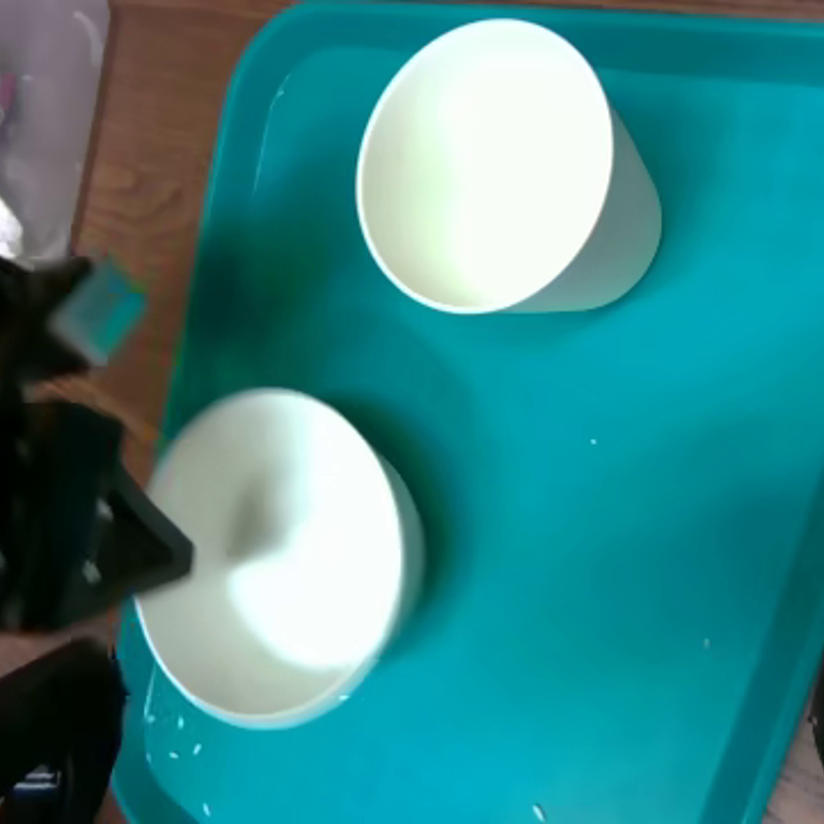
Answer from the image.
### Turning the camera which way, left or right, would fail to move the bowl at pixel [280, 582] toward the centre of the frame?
Right.

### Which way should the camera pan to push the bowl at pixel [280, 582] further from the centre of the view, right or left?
Right.

